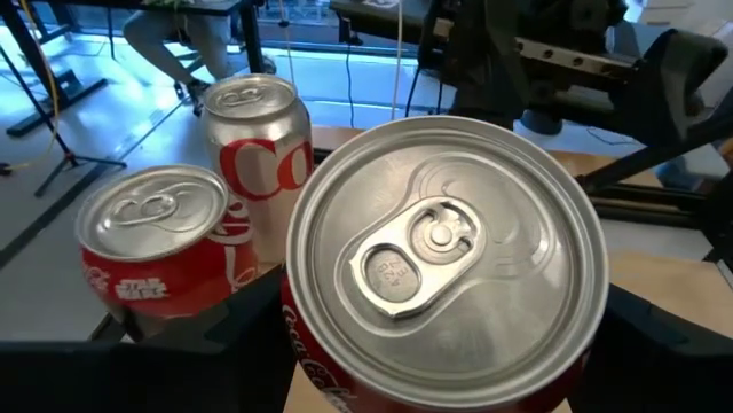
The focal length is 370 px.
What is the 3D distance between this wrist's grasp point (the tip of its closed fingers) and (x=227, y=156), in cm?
13.9

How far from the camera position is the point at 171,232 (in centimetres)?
13.8

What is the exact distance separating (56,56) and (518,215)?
3884 millimetres

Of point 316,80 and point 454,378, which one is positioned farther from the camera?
point 316,80

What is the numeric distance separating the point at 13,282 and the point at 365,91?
2.071 metres

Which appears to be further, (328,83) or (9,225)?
(328,83)

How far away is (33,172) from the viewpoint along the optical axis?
1.882 m

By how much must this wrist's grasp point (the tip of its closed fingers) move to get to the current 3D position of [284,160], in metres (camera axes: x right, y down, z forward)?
(-0.059, -0.048, 0.102)

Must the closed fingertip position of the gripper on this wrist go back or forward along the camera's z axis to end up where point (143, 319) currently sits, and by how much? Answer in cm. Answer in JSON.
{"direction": "forward", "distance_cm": 3.5}

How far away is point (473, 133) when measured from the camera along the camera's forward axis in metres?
0.081

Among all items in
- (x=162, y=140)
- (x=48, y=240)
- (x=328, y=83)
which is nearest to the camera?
(x=48, y=240)

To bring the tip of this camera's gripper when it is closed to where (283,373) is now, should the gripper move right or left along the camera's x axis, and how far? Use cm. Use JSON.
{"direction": "left", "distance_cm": 3.2}

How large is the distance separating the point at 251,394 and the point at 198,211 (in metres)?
0.090

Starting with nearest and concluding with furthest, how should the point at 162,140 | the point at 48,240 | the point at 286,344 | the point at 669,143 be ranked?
1. the point at 286,344
2. the point at 669,143
3. the point at 48,240
4. the point at 162,140

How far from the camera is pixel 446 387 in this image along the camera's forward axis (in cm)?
6.5

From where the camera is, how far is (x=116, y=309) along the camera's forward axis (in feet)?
0.463

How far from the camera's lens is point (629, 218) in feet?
1.784

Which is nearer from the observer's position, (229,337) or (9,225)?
(229,337)

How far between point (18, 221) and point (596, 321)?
7.376ft

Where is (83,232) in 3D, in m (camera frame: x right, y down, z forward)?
(-0.107, 0.008, 0.137)

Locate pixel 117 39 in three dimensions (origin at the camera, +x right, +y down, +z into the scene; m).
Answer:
(-2.148, -1.451, 3.122)

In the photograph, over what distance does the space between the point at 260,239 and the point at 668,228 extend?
0.587m

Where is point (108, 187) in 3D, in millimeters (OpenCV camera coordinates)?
(-109, -9, 153)

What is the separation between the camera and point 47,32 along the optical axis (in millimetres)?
2980

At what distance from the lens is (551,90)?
24.2cm

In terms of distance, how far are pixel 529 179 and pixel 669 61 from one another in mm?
210

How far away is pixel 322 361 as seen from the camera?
7.1 centimetres
